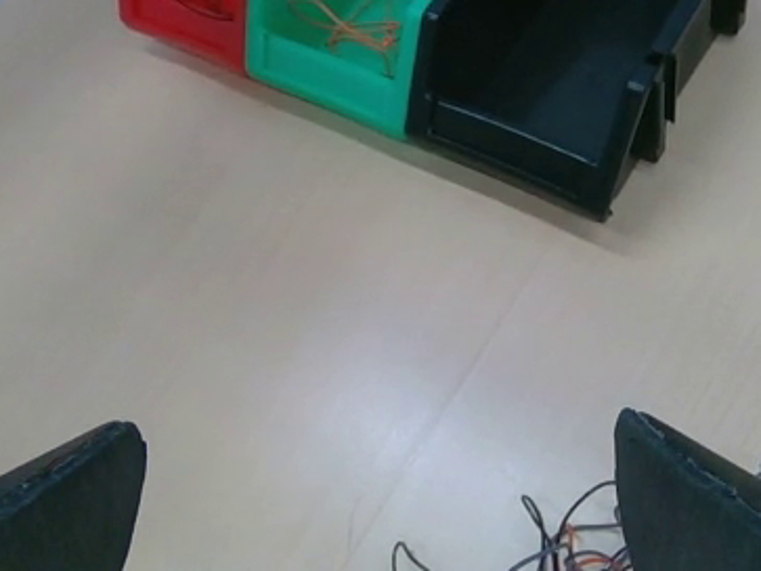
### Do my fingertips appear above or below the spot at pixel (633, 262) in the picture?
The fingertips appear below the spot at pixel (633, 262) in the picture.

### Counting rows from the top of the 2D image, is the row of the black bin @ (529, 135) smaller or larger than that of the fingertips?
The row number is smaller for the black bin @ (529, 135).

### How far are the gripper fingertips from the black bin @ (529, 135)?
Around 27.5 centimetres, I'd say.

